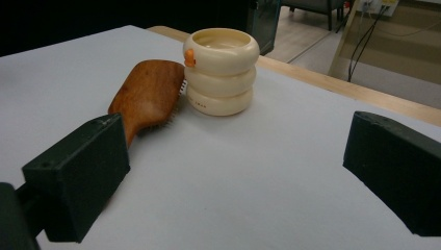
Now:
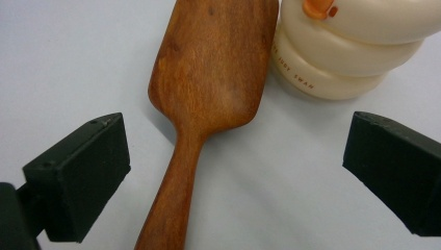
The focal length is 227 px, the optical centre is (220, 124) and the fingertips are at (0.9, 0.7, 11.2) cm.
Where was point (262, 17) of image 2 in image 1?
[174, 74]
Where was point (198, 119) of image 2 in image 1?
[133, 117]
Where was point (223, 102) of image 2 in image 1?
[148, 109]
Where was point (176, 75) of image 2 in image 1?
[124, 99]
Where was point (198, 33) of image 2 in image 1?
[138, 82]
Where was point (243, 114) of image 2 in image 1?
[159, 115]
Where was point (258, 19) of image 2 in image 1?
[172, 75]
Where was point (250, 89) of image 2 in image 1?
[164, 103]
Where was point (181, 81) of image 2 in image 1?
[126, 102]
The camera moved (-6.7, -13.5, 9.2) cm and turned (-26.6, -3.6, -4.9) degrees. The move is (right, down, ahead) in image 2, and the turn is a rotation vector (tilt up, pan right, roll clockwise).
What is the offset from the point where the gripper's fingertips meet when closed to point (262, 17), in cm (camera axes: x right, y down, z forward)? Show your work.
Same point in image 1: (174, 74)
Lens distortion: small
Without the rotation = (174, 74) rotated by (26.6, 3.6, 4.9) degrees = (190, -63)
Parallax in y = -63 - 17 = -80 px
Pixels from centre = -63 - 124 = -187 px
Depth = (focal length * move down - pixels from centre * move ahead) / parallax = (227 * (-13.5) - (-187) * 9.2) / (-80) = (-3064.5 - (-1720.4)) / (-80) = -1344.1 / (-80) = 16.8 cm
Right of the camera = (x - centre x) * depth / focal length = (262 - 220) * 16.8 / 227 = 3.1 cm
Down from the camera = (y - centre y) * depth / focal length = (17 - 124) * 16.8 / 227 = -7.9 cm
From the fingertips = (right, down, depth) - fingertips = (3.1, -7.9, 16.8) - (0.9, 0.7, 11.2) = (2.2, -8.6, 5.6) cm
Between the fingers? no
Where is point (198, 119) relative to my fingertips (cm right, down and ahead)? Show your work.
Same point in image 1: (133, 117)
Lens distortion: small
Without the rotation = (133, 117) rotated by (26.6, 3.6, 4.9) degrees = (144, -5)
Parallax in y = -5 - 119 = -124 px
Pixels from centre = -5 - 124 = -129 px
Depth = (focal length * move down - pixels from centre * move ahead) / parallax = (227 * (-13.5) - (-129) * 9.2) / (-124) = (-3064.5 - (-1186.8)) / (-124) = -1877.7 / (-124) = 15.1 cm
Right of the camera = (x - centre x) * depth / focal length = (198 - 220) * 15.1 / 227 = -1.5 cm
Down from the camera = (y - centre y) * depth / focal length = (119 - 124) * 15.1 / 227 = -0.3 cm
From the fingertips = (right, down, depth) - fingertips = (-1.5, -0.3, 15.1) - (0.9, 0.7, 11.2) = (-2.4, -1.0, 3.9) cm
Between the fingers? no
